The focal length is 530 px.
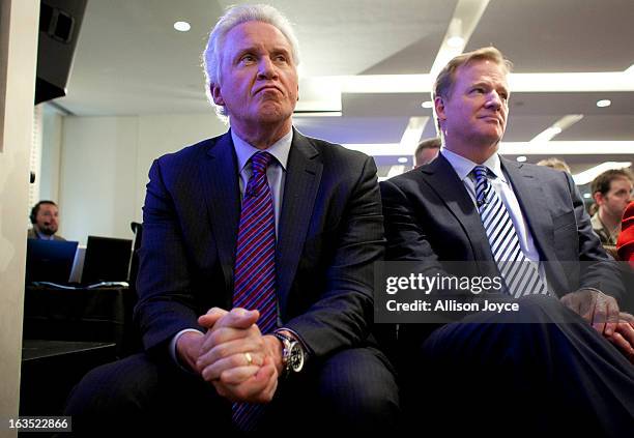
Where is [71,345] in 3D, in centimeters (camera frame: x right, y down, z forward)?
(-82, 42, 178)

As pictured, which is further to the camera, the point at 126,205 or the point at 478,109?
the point at 126,205

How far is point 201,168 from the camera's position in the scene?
129 cm

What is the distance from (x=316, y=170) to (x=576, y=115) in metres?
7.37

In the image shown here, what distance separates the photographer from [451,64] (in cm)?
175

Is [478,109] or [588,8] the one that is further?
[588,8]

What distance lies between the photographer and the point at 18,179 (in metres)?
1.32

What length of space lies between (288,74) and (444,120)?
2.05 ft

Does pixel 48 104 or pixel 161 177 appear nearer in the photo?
pixel 161 177

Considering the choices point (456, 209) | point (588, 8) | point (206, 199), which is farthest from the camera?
point (588, 8)

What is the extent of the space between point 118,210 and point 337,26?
15.1 feet

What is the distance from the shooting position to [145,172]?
781 cm

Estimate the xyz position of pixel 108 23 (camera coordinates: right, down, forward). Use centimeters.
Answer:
(-195, -183, 497)

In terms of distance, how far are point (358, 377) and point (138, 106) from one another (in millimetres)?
7265

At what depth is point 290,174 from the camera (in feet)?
4.14

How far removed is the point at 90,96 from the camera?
7117 millimetres

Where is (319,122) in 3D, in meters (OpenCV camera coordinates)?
(0.04, -1.45, 7.99)

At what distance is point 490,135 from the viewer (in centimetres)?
162

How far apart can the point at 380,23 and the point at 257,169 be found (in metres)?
3.98

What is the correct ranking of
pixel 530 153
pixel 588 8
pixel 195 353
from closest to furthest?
pixel 195 353 → pixel 588 8 → pixel 530 153

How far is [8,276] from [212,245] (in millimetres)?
526

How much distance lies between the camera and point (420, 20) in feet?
15.7

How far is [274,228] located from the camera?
3.95ft
